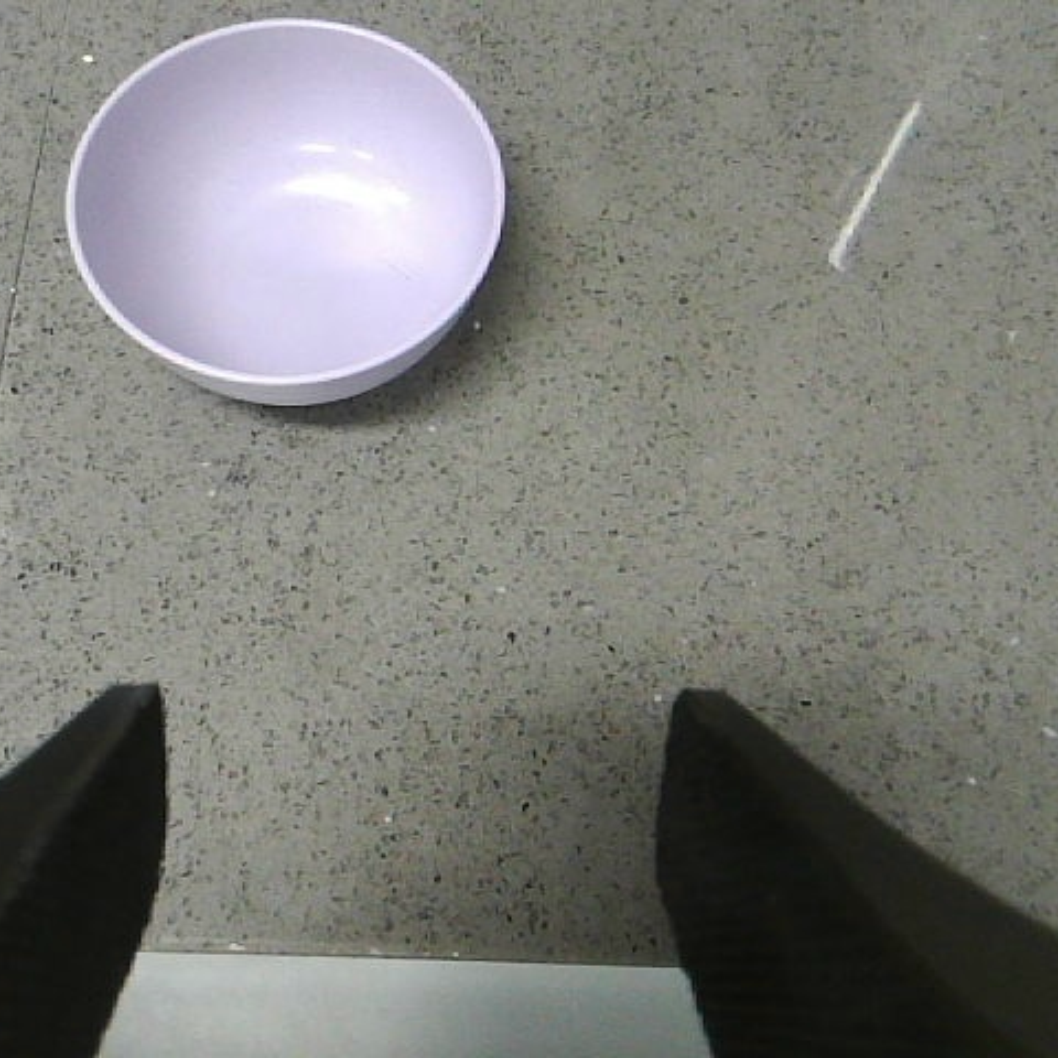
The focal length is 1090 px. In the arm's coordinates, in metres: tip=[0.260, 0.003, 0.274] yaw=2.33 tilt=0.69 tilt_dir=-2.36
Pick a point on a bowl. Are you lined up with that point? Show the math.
Bowl: at (287, 188)
Spot straight below the gripper: (418, 824)
Gap right in the picture: about -0.049 m
Gap up in the picture: about 0.213 m
Picture right, in the arm's axes = (cos(yaw), sin(yaw)) = (cos(2.33), sin(2.33)) = (-0.688, 0.725)
Picture up, in the arm's axes = (-sin(yaw), cos(yaw)) = (-0.725, -0.688)
Move = gap right * picture right + gap up * picture up = -0.049 * (-0.688, 0.725) + 0.213 * (-0.725, -0.688) = (-0.121, -0.182) m
Target = tip + move = (0.260, 0.003) + (-0.121, -0.182) = (0.139, -0.179) m
Distance to move = sqrt((-0.121)^2 + (-0.182)^2) = 0.219 m
Lined up (within 0.02 m)? 0.219 >= 0.02, so no
